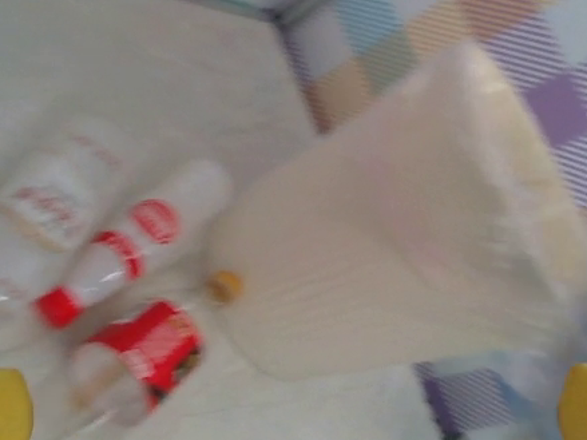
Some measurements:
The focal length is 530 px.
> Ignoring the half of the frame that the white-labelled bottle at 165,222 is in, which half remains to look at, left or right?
right
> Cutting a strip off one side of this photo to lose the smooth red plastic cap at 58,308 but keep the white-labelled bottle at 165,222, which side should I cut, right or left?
left
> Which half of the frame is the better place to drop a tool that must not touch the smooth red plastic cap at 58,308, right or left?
right
